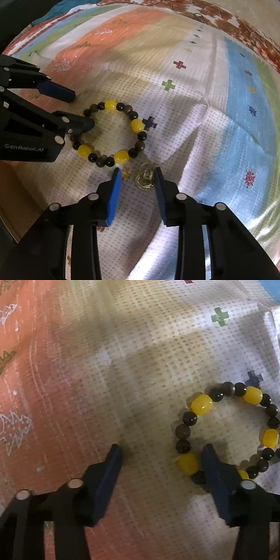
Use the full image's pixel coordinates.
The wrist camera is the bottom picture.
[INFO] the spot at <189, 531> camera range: 0.109 m.
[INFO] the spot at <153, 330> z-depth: 0.122 m.
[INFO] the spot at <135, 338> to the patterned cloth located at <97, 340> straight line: 0.028 m.
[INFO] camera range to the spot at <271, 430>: 0.109 m.
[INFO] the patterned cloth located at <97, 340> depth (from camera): 0.125 m.
